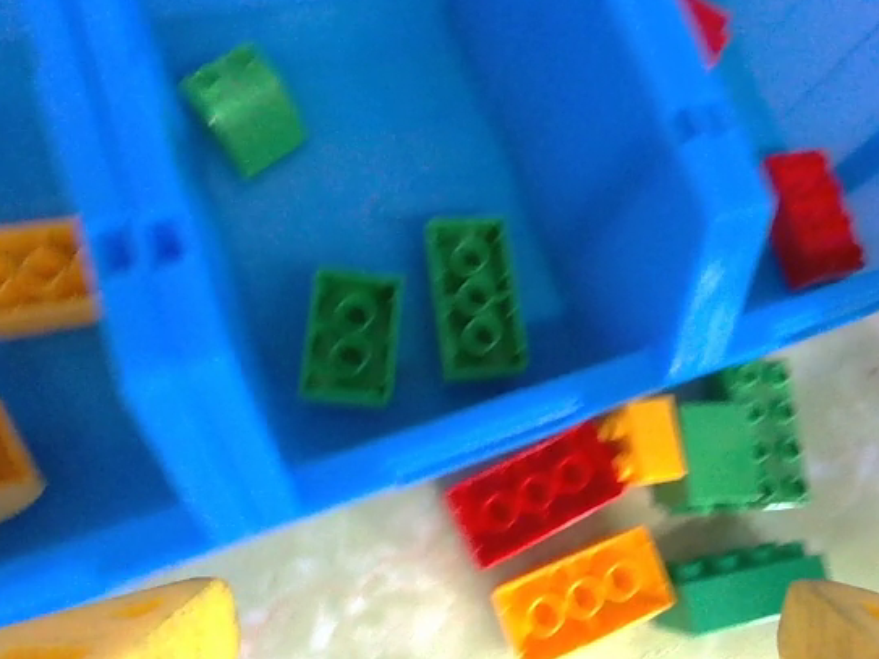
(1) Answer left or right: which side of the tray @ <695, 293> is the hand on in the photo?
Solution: Left
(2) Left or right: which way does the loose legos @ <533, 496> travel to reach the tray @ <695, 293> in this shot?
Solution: Right
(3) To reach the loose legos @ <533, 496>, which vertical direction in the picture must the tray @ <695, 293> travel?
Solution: Down
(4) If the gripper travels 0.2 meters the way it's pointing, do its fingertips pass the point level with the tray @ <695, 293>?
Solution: Yes
